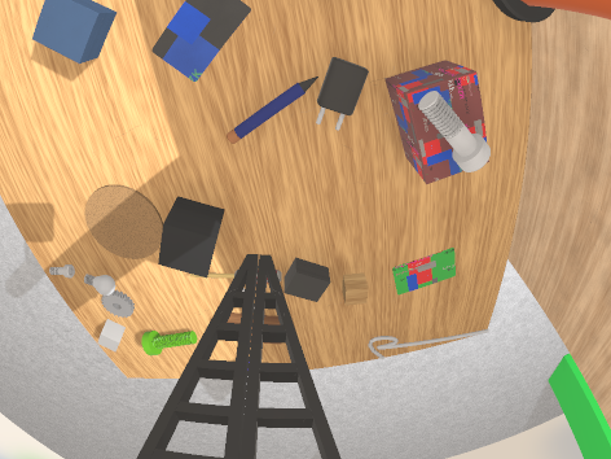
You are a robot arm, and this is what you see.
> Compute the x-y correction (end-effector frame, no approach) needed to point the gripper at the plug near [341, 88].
right: 5.9cm, up: 4.1cm
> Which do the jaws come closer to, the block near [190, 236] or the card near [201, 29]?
the block
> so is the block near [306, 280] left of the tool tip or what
no
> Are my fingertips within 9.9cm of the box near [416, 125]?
no
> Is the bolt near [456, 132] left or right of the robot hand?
right
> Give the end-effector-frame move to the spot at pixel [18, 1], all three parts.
left: 27.0cm, up: 16.0cm, forward: 19.5cm
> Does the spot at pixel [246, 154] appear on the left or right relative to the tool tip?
left
